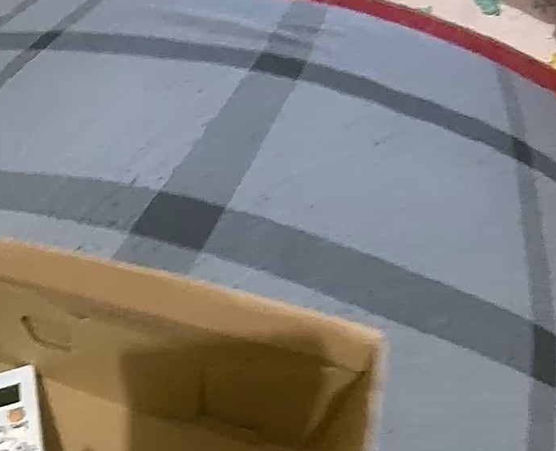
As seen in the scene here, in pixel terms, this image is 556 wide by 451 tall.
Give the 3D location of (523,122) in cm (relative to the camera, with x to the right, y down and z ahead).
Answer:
(34.1, -16.3, 61.7)

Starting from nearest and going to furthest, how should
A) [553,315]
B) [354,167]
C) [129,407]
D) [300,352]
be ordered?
[300,352] < [129,407] < [553,315] < [354,167]

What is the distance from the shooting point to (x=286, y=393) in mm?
220

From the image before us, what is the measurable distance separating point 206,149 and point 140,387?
10.07 inches

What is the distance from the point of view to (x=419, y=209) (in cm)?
43.8

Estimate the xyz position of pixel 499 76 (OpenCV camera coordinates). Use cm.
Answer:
(34.9, -25.0, 69.4)

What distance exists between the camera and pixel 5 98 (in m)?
0.494

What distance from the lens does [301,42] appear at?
63.5 cm

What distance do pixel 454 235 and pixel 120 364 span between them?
1.020 feet

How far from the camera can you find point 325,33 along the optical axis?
2.182ft

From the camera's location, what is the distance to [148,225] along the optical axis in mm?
367

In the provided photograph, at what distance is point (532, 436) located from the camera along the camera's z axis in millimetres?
296

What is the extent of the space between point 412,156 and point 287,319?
35.9cm

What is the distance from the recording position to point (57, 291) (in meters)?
0.205

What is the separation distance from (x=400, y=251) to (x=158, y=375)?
0.763ft

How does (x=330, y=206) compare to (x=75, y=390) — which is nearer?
(x=75, y=390)

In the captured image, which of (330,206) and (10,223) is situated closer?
(10,223)

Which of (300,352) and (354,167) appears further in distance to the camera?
(354,167)

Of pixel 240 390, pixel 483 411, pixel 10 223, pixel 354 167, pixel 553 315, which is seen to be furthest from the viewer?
pixel 354 167

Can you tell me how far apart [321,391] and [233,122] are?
0.330m

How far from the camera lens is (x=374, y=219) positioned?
1.360 feet

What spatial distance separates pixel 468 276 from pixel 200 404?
25.5 centimetres

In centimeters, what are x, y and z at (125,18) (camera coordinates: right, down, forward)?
(-19.0, -30.8, 64.6)
